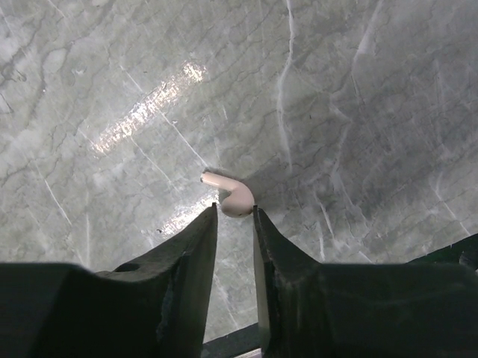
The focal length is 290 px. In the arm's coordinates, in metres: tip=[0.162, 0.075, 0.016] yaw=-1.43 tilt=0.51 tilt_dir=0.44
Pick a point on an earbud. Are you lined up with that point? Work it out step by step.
Earbud: at (237, 204)
Spot straight below the gripper: (237, 204)
Error right in the image ≈ 0.000 m
Error up in the image ≈ 0.000 m
Image right, in the arm's axes = (cos(yaw), sin(yaw)) = (cos(-1.43), sin(-1.43)) = (0.140, -0.990)
Image up, in the arm's axes = (-sin(yaw), cos(yaw)) = (0.990, 0.140)
Move = error right × image right + error up × image up = 0.000 × (0.140, -0.990) + 0.000 × (0.990, 0.140) = (0.000, 0.000) m
New position = tip + move = (0.162, 0.075) + (0.000, 0.000) = (0.162, 0.075) m
Length of the move = √(0.000² + 0.000²) = 0.000 m
Lined up (within 0.02 m)? 0.000 < 0.02, so yes
